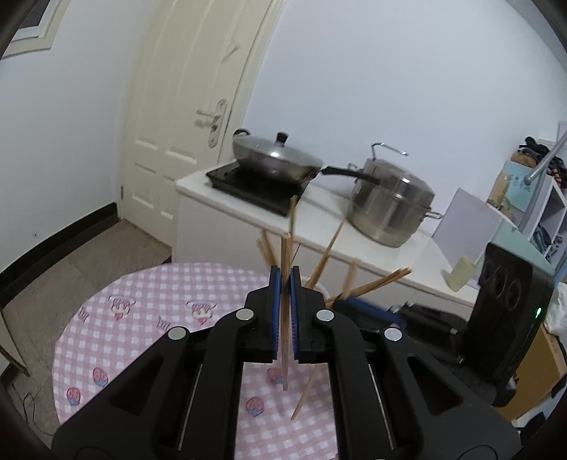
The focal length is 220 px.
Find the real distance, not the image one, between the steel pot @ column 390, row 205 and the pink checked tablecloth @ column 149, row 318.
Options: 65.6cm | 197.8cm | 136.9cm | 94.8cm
65.6cm
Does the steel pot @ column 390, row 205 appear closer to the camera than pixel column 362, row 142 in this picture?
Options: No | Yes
Yes
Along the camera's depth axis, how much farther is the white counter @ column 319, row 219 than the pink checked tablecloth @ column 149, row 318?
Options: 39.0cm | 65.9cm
39.0cm
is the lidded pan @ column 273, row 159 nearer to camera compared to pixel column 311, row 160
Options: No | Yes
Yes
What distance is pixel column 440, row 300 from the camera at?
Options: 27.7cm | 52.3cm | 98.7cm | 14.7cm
52.3cm
